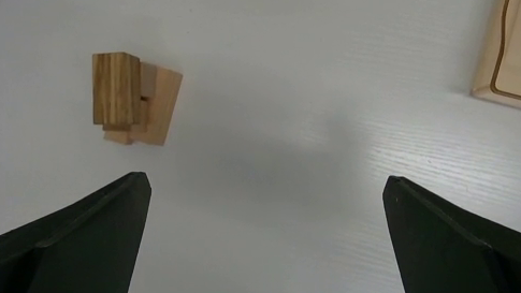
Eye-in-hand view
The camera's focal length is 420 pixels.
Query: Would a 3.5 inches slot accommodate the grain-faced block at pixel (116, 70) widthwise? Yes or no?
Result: Yes.
